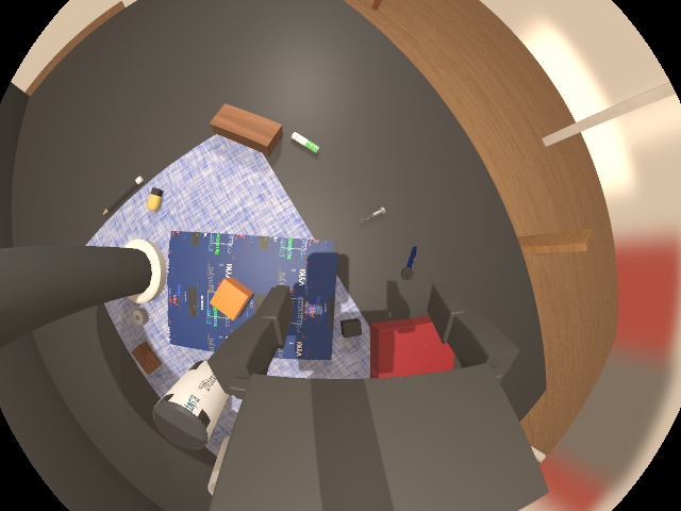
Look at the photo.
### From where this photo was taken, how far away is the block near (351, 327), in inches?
Around 11.2 in.

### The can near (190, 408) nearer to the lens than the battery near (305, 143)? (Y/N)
Y.

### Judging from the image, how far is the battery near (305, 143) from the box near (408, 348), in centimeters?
Around 31.0 cm.

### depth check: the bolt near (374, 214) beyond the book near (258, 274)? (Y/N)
Y.

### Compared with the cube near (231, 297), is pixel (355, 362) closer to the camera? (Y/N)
N.

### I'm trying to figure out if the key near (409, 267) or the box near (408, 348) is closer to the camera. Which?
The box.

